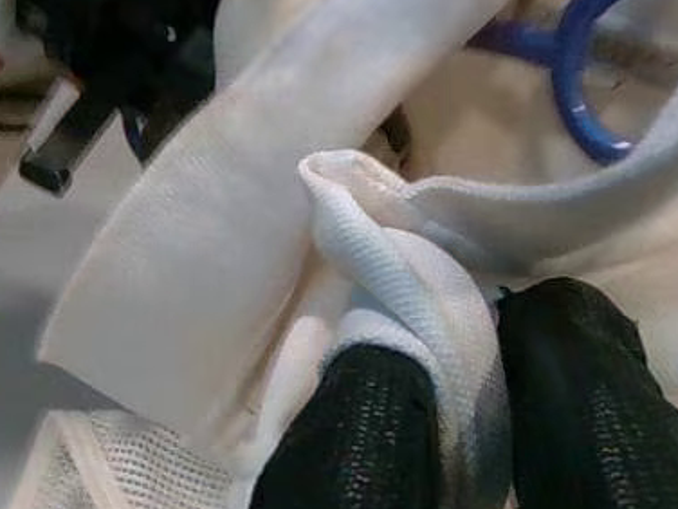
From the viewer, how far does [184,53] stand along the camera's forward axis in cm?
19.6

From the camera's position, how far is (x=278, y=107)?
0.421 feet

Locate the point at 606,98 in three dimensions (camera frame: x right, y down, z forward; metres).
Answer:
(0.046, -0.027, 0.120)

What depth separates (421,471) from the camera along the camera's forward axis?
0.204 feet

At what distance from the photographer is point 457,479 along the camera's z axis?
0.240 feet

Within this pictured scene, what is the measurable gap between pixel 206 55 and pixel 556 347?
15.0 cm

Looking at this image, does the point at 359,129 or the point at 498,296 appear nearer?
the point at 498,296

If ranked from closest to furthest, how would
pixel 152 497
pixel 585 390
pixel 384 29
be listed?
1. pixel 585 390
2. pixel 384 29
3. pixel 152 497

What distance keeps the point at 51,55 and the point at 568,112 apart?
15.0cm

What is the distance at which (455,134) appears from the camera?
135 mm

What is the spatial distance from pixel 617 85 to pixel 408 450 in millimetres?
83

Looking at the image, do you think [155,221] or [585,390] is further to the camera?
[155,221]

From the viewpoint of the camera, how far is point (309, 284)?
0.140m

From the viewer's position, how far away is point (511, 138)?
0.131 meters

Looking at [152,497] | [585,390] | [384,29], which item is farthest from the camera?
[152,497]

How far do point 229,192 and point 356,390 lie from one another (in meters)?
0.077

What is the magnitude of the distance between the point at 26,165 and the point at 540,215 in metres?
0.150

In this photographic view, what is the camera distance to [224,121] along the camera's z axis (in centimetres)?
13.5

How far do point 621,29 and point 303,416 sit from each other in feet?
0.279

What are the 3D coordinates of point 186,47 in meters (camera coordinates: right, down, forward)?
(-0.040, -0.055, 0.196)

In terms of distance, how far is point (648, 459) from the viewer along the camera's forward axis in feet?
0.195

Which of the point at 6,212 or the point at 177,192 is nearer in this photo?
the point at 177,192

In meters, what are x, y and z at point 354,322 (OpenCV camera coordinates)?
(0.002, 0.007, 0.080)
